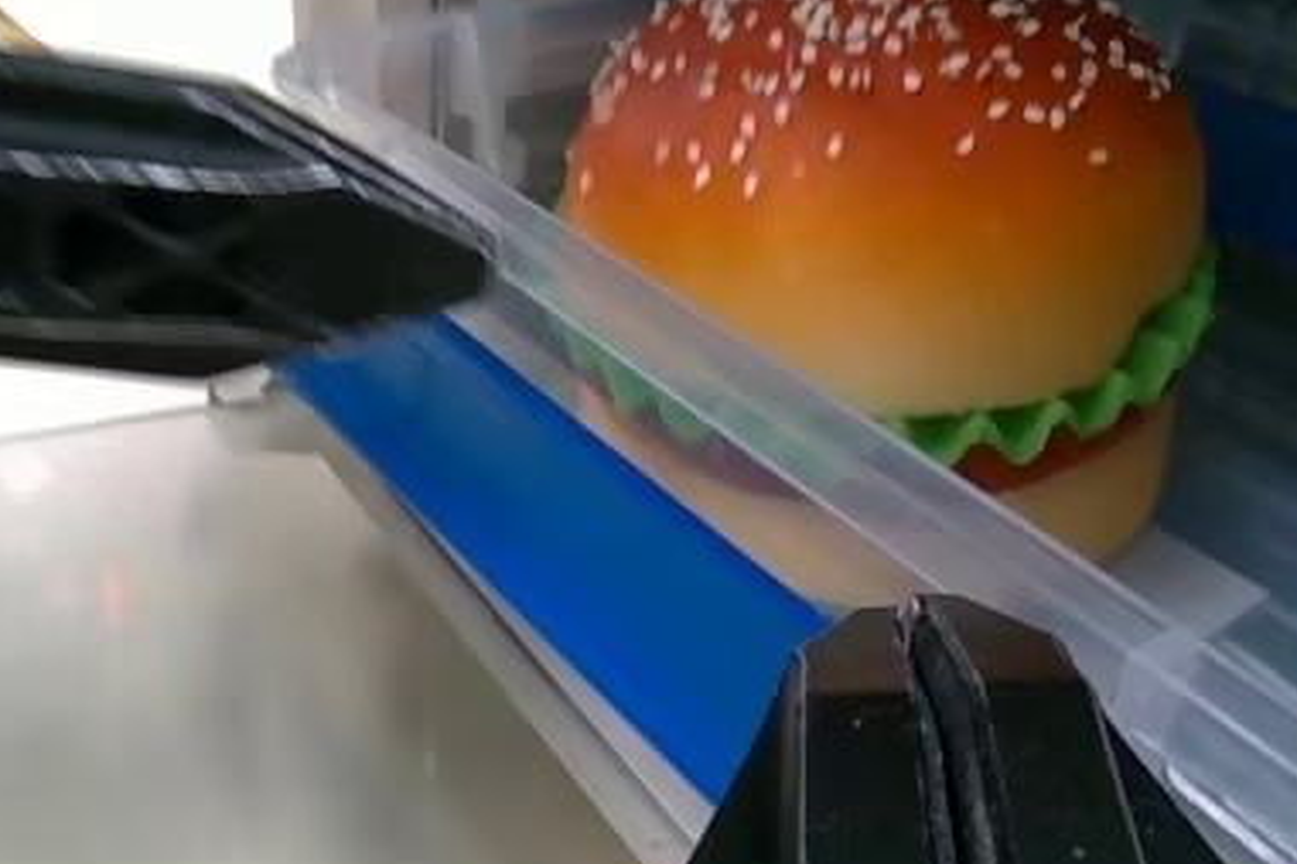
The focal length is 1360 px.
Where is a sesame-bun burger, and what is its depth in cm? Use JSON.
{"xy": [909, 162], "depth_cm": 16.3}
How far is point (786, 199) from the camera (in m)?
0.164
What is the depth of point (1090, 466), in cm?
19.1
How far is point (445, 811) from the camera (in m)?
0.222
